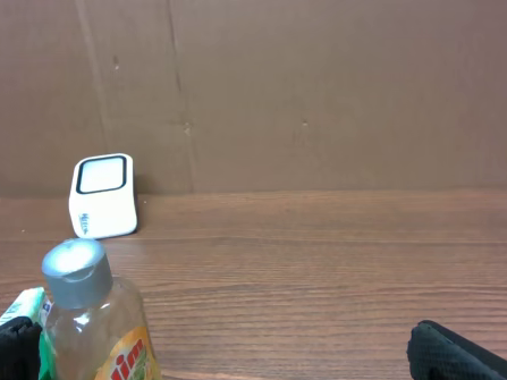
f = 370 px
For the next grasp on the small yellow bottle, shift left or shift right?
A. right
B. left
B. left
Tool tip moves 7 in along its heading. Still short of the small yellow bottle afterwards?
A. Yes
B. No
B. No
